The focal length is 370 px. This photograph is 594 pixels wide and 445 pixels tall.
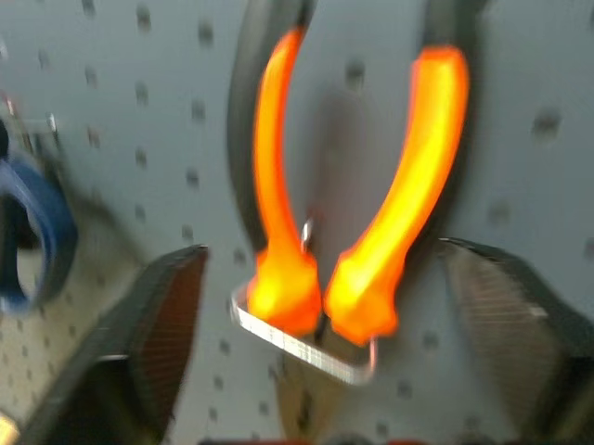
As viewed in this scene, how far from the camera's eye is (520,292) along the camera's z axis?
7.2cm

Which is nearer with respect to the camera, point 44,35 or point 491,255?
point 491,255

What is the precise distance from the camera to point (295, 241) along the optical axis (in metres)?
0.104

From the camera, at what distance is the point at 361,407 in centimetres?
13.8

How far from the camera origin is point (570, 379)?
62 mm

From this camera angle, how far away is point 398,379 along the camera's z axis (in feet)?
0.421

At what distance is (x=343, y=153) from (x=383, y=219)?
2.7cm

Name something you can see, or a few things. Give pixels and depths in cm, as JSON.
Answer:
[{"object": "pliers", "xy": [379, 250], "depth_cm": 9.6}]

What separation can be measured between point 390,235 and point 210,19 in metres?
0.085

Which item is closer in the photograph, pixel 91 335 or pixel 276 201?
pixel 91 335

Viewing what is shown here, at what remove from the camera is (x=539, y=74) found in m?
0.086

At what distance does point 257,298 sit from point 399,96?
0.226ft

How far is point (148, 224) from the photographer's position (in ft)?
0.504

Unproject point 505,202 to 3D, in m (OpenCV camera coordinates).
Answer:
(0.057, -0.005, 0.098)

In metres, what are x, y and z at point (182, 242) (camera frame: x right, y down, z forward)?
(-0.044, 0.009, 0.148)

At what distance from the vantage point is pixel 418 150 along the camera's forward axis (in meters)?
0.087

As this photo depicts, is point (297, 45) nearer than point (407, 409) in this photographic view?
Yes

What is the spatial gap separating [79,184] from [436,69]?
0.152m
